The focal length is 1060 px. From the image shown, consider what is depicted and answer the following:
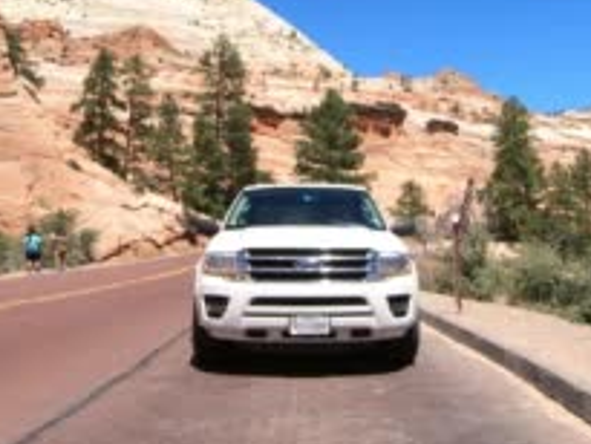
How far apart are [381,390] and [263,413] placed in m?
1.61

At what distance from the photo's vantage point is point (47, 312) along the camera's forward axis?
18.1m

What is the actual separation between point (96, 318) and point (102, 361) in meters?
5.64

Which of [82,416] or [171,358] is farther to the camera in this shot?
[171,358]

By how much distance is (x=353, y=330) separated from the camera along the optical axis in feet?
33.3

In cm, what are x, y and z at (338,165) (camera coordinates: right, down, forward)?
(326, -421, 7850)

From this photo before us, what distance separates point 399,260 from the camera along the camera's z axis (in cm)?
1055

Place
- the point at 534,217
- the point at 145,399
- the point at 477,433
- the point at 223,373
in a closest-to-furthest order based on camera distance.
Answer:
the point at 477,433 < the point at 145,399 < the point at 223,373 < the point at 534,217

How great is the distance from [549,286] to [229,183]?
189ft

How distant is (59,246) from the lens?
132ft

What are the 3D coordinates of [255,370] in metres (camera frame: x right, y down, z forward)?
(-0.39, 1.47, 10.83)

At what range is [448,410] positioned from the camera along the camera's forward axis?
839 cm

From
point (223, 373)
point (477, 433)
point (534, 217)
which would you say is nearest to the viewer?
point (477, 433)

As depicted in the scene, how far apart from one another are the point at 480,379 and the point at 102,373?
3647 mm

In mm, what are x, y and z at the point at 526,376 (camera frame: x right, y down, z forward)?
(2210, 1462, 10208)

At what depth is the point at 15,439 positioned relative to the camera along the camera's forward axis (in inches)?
281

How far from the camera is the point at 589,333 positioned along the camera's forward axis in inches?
564

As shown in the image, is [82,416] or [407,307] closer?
[82,416]

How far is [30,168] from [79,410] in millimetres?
38155

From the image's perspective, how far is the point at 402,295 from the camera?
1042 cm

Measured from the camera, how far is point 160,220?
5240 centimetres

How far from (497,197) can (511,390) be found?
70257 mm

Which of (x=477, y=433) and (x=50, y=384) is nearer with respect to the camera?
(x=477, y=433)
